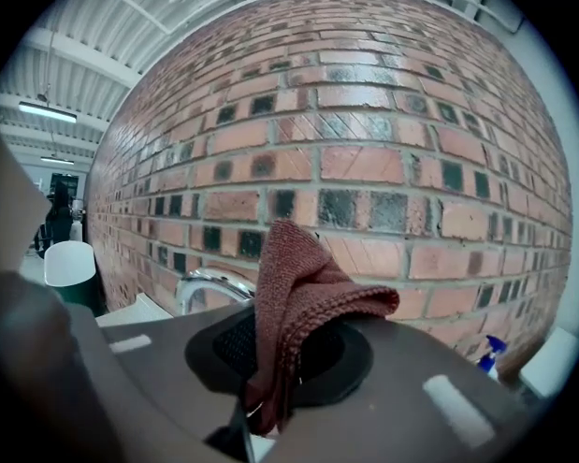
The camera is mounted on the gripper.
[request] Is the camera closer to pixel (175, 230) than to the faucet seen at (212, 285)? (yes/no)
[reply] no
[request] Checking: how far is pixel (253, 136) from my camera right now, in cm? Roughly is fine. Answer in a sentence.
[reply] The z-distance from the camera to pixel (253, 136) is 20cm.
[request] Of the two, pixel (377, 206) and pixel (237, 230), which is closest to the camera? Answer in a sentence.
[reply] From the camera's viewpoint, the closer of pixel (377, 206) and pixel (237, 230) is pixel (377, 206).
